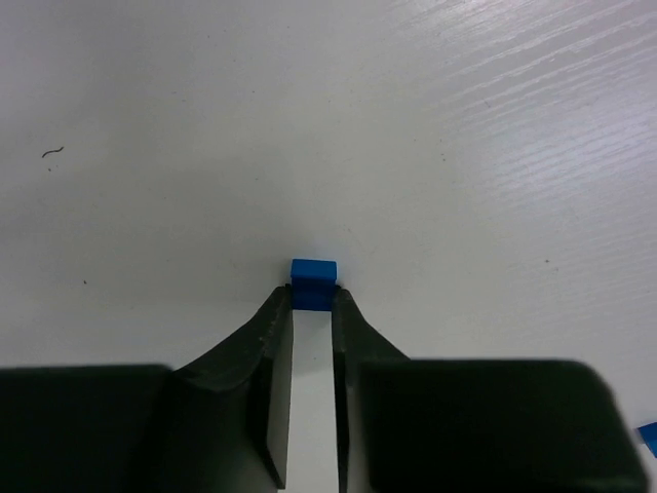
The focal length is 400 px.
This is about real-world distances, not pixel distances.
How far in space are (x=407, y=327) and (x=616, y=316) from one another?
81mm

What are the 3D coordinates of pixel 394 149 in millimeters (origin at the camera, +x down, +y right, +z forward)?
(-29, 18, 119)

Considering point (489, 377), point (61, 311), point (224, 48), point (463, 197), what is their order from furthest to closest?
point (61, 311), point (463, 197), point (224, 48), point (489, 377)

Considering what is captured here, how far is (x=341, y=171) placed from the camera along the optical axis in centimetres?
12.3

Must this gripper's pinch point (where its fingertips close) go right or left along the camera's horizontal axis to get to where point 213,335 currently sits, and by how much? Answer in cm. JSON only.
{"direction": "left", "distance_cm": 4.1}

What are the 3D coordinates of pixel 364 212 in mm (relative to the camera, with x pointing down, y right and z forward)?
(-11, 11, 130)

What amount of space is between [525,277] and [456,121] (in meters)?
0.064

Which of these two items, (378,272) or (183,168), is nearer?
(183,168)

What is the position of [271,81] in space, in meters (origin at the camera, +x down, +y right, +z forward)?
(-0.045, -0.017, 0.109)

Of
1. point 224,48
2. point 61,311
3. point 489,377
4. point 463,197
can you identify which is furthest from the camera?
point 61,311

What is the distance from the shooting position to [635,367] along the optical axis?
0.168 metres

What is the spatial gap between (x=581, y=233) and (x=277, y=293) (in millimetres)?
104

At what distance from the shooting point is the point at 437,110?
11.3cm

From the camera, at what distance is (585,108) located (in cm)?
11.2

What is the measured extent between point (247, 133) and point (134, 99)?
1.27 inches

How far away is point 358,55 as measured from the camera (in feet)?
0.346

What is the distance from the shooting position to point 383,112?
0.372ft

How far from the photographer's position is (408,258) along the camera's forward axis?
0.139 meters

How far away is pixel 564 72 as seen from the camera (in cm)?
10.7

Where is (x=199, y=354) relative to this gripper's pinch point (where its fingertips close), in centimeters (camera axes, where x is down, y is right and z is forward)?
(2.6, -4.8, 1.6)

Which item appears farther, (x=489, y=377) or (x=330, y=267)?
(x=330, y=267)

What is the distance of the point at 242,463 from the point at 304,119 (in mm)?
87

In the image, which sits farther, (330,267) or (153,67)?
(330,267)

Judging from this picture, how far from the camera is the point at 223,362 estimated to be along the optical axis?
80 millimetres

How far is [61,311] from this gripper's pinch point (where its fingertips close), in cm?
9.8

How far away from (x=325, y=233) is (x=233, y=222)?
0.031 m

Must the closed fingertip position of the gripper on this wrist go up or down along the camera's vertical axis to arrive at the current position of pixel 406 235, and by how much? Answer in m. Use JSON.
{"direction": "up", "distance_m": 0.022}
